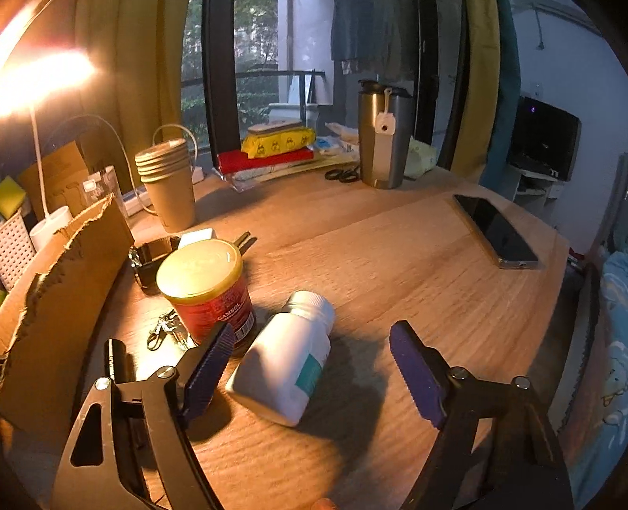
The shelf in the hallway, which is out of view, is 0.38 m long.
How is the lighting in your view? A bright lamp at the upper left casts a warm glow over the table, while the right side of the room is dimmer and cooler.
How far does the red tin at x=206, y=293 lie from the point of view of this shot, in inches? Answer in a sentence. The camera is separated from the red tin at x=206, y=293 by 4.8 in.
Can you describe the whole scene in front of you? I see a wooden table by a window, holding a white bottle, a red container with a yellowish lid, a stack of cups, a metallic tumbler and a dark phone. Torn cardboard and a glowing lamp are on the left, and some books or papers lie near the window. A dark screen stands on a white stand in the background on the right.
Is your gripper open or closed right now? My gripper is open, with its two jaws spread well apart.
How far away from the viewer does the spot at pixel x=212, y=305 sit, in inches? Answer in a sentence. The spot at pixel x=212, y=305 is at a depth of 5.0 in.
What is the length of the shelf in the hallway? The shelf in the hallway is 0.38 m long.
